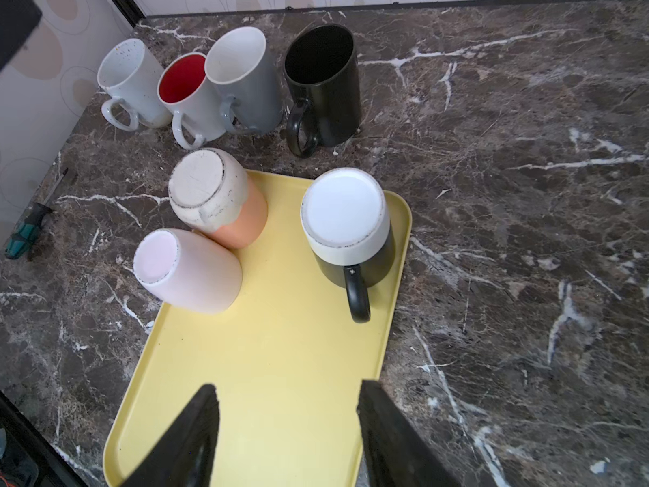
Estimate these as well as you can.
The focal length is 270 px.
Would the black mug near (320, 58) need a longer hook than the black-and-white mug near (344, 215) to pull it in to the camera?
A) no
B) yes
B
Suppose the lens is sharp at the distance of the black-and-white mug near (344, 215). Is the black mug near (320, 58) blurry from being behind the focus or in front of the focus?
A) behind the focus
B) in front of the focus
A
